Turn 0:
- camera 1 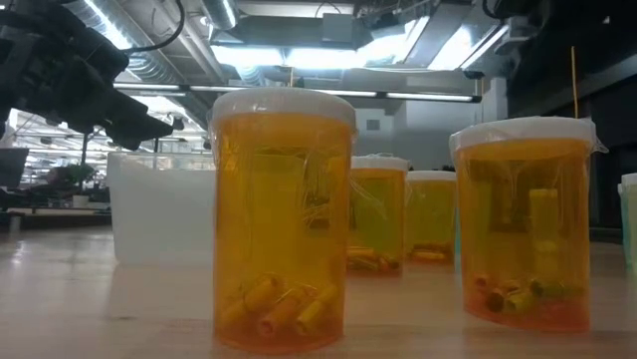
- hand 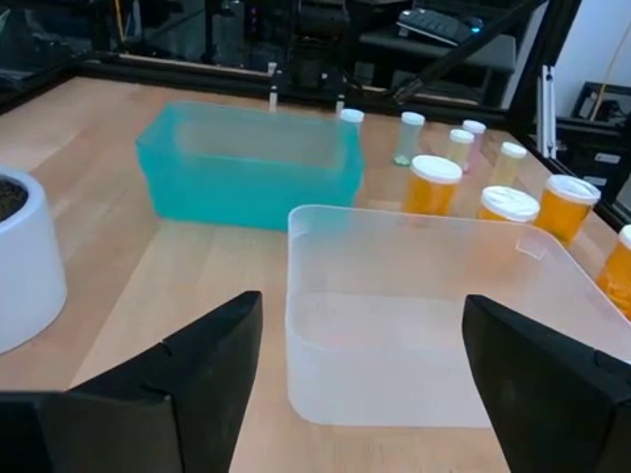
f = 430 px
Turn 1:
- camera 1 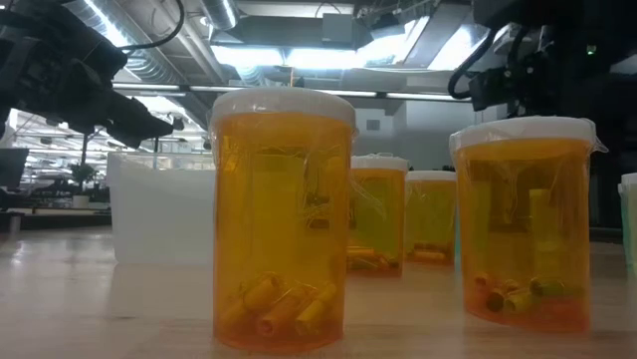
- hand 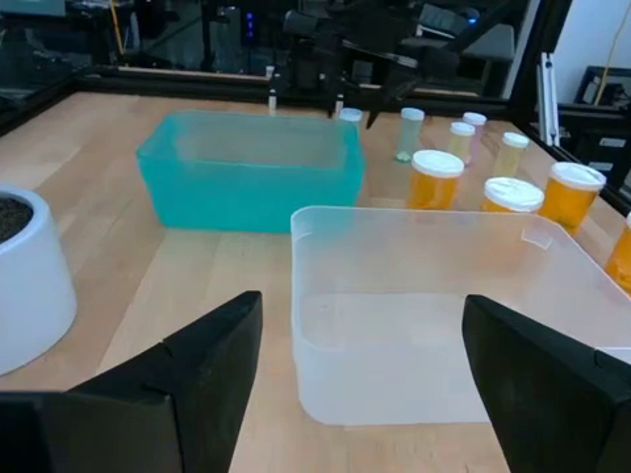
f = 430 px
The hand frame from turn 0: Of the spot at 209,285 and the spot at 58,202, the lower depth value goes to the spot at 209,285.
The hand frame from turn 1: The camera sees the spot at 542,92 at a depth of 656 millimeters.
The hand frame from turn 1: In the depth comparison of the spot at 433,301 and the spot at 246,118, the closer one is the spot at 433,301.
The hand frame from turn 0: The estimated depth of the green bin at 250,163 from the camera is 346 millimeters.
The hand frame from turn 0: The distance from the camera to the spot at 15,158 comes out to 443 millimeters.
